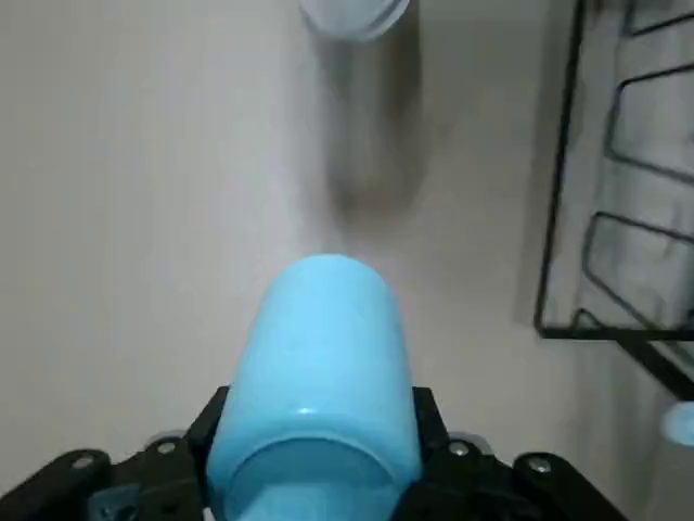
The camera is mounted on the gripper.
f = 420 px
Depth estimate for the spot at pixel x=580, y=358, please. I need it in cm.
Answer:
32.5 centimeters
Who's farther from the camera here, the spot at pixel x=58, y=320 or the spot at pixel x=511, y=84?
Answer:
The spot at pixel x=58, y=320
I want to know how far the spot at pixel x=107, y=149 is from the light blue cup seen at x=325, y=368. I need it in cm.
Answer:
26.9 centimeters
